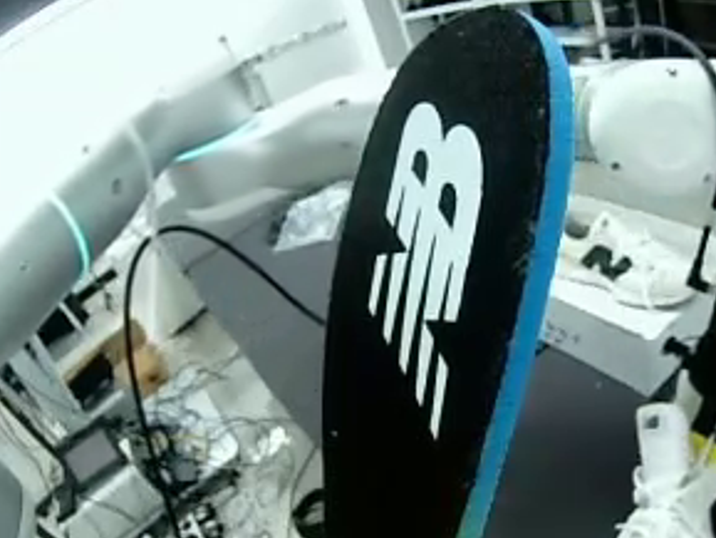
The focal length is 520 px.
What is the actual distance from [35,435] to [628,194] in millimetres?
2142

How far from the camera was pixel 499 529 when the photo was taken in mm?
551

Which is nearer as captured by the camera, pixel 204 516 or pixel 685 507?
pixel 685 507

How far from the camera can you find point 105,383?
7.418ft

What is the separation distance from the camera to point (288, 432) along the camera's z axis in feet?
6.57

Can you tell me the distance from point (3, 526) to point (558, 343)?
74.6cm

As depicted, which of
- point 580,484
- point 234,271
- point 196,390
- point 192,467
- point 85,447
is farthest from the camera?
point 196,390

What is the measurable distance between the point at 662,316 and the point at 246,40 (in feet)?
14.97

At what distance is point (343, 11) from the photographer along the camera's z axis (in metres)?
4.78

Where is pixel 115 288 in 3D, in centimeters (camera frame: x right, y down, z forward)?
(-219.7, 8.3, 440.0)

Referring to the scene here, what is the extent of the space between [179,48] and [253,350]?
400.1 cm

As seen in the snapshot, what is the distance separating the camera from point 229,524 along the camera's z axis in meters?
1.71

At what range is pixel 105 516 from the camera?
1.65 m

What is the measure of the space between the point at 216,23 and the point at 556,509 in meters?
4.77

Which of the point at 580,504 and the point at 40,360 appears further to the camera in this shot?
the point at 40,360

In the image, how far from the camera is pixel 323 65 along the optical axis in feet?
15.86

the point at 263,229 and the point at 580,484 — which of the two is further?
the point at 263,229

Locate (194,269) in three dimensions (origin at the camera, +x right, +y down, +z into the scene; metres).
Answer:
(-0.539, -0.016, 1.681)

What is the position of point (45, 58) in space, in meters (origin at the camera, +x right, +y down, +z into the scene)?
(-2.667, -1.907, 3.631)

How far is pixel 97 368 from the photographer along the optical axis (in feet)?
7.28

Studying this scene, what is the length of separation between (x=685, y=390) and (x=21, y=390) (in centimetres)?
219.7

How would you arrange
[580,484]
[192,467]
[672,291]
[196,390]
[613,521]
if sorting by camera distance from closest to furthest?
[613,521]
[580,484]
[672,291]
[192,467]
[196,390]

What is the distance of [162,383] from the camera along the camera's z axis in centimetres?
262.1
